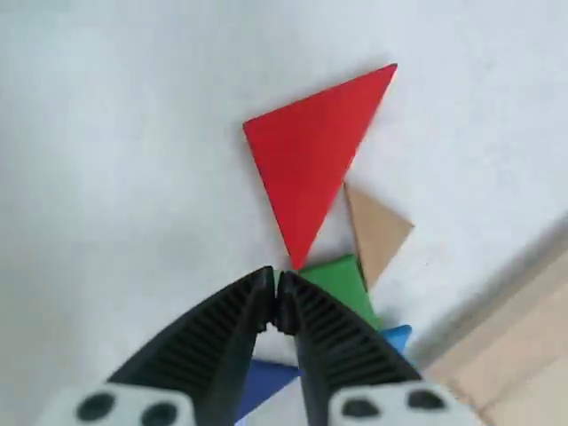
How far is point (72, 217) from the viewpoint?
0.605 ft

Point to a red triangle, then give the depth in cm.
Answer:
(311, 155), 16.8 cm

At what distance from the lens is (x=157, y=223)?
0.180m

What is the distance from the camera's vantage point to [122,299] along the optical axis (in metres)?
0.186

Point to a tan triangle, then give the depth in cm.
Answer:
(377, 232), 17.2 cm

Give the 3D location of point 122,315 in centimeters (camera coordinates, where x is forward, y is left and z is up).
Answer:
(18.7, 7.9, -4.8)

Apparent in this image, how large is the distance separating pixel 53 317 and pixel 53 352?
18 millimetres

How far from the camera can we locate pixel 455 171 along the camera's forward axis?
16.9cm

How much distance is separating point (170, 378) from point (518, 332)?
6.11 inches

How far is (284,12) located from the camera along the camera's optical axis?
0.544 ft

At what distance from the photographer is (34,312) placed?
0.626 ft

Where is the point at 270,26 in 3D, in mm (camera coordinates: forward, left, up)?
(167, 9, 78)

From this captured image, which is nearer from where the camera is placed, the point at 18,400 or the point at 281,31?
the point at 281,31

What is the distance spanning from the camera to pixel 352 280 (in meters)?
0.170

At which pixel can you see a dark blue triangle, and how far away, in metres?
(262, 381), 0.182 metres

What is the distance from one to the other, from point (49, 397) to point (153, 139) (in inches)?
5.39

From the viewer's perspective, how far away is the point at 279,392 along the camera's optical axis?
0.185 meters

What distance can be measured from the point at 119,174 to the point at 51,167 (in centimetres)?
3.3

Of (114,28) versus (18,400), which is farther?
(18,400)
